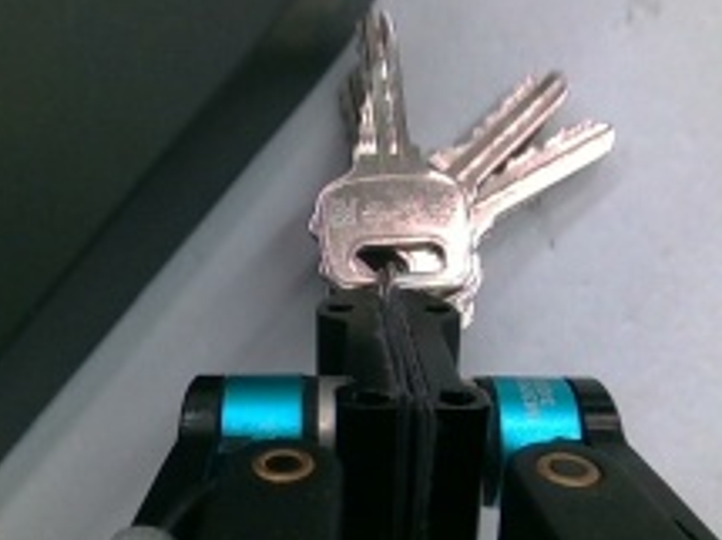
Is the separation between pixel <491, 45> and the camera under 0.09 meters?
nope
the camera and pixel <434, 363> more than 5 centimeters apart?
yep
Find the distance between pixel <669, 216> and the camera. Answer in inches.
~5.2 inches
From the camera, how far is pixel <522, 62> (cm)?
~13.7 centimeters
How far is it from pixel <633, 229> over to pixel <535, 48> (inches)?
~1.5 inches
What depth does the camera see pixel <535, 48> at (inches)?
~5.4 inches
